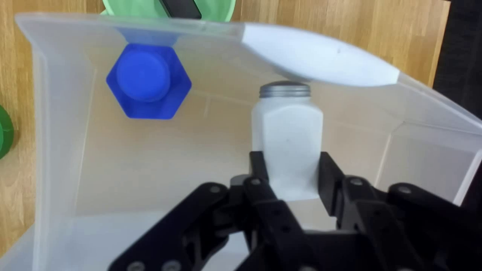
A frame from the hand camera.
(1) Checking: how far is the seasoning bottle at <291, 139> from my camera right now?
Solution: 0.152m or so.
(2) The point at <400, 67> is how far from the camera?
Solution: 0.487m, roughly.
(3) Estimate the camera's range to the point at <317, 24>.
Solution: About 0.433m.
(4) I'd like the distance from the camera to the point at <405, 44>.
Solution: Roughly 0.480m from the viewpoint.
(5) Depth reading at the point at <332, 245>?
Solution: That's 0.090m.
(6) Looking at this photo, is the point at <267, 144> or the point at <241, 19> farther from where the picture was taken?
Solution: The point at <241, 19> is the farther one.
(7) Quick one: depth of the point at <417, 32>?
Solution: Its depth is about 0.480m.
